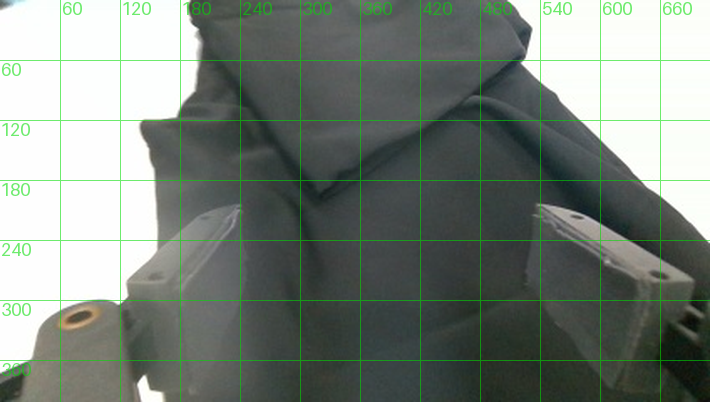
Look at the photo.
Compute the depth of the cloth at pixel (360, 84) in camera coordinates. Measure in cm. 18.7 cm.
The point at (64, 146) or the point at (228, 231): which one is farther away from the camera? The point at (64, 146).
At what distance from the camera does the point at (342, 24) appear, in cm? 21.2 cm.
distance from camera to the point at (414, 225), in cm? 13.8 cm.
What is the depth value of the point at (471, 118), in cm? 17.1 cm.
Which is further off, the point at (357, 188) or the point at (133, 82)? The point at (133, 82).
